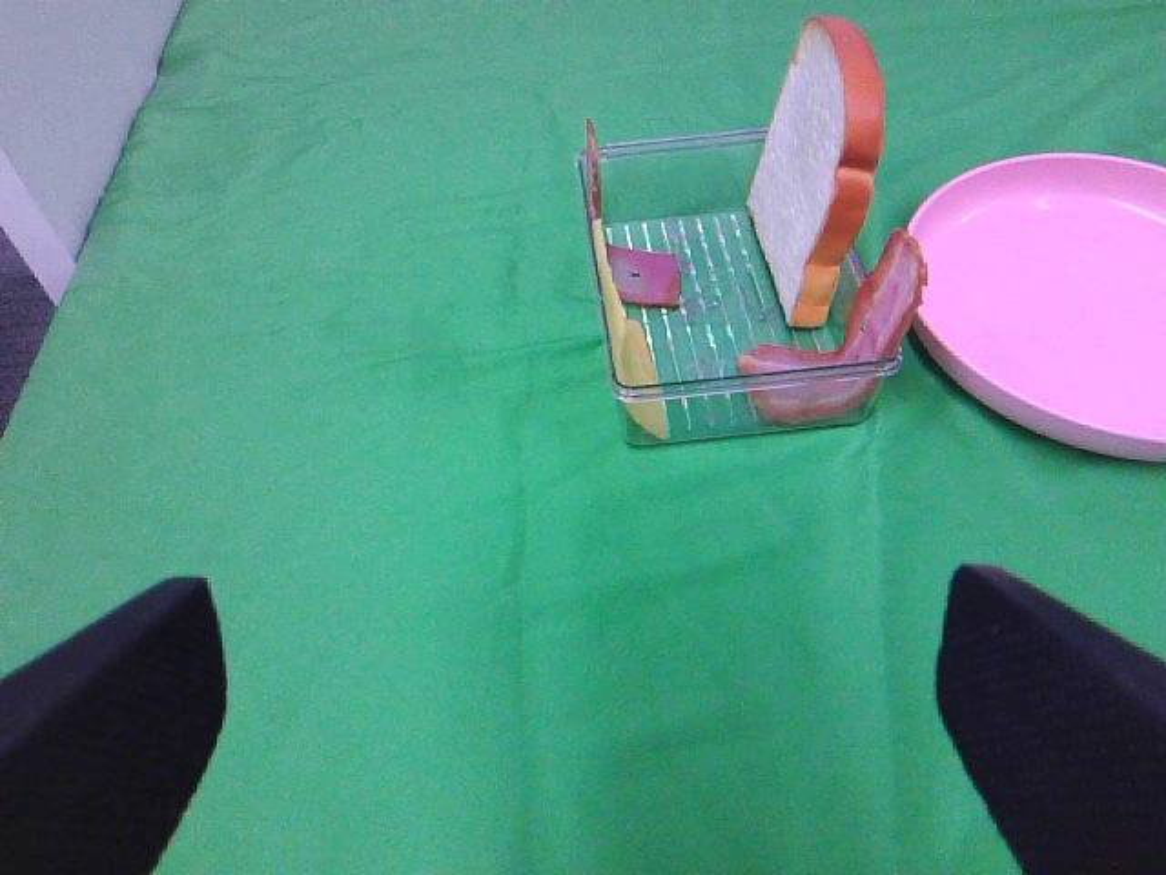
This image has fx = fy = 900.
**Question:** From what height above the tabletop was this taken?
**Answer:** 36.1 cm

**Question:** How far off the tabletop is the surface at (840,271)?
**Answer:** 4.1 cm

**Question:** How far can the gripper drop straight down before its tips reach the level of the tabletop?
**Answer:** 24.8 cm

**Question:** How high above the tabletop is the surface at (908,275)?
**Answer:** 8.3 cm

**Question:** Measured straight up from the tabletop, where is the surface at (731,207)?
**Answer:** 0.0 cm

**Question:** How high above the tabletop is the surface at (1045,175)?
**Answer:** 2.5 cm

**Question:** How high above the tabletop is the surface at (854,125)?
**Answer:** 12.3 cm

